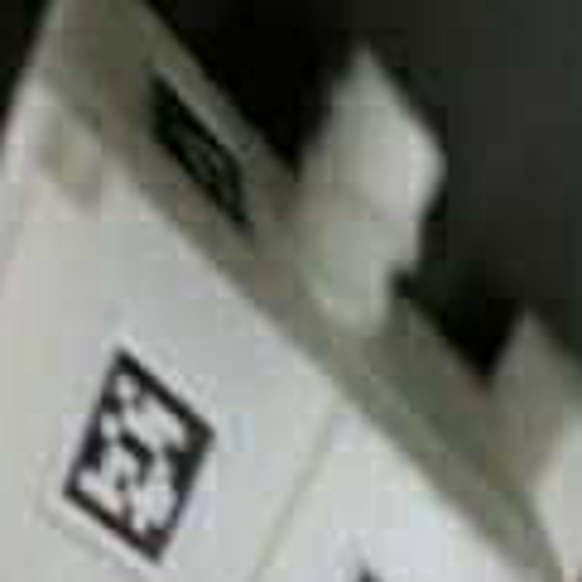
the depth at pixel (x=266, y=233)?
(1) 24.7 cm
(2) 14.6 cm
-> (2) 14.6 cm
Work out how far pixel (x=50, y=185) is from pixel (x=31, y=560).
(1) 0.4 cm
(2) 1.9 cm
(3) 0.9 cm
(4) 4.1 cm
-> (4) 4.1 cm
Estimate how far from the lens pixel (x=204, y=315) is.
(1) 20.8 cm
(2) 12.4 cm
-> (2) 12.4 cm
Estimate how far from the lens pixel (x=50, y=185) is.
(1) 11.5 cm
(2) 22.9 cm
-> (1) 11.5 cm
How much distance separates the camera from pixel (x=31, y=560)?
(1) 21.0 cm
(2) 13.2 cm
-> (2) 13.2 cm
Next, the distance between pixel (x=315, y=468) and pixel (x=204, y=315).
(1) 2.6 cm
(2) 4.0 cm
-> (1) 2.6 cm
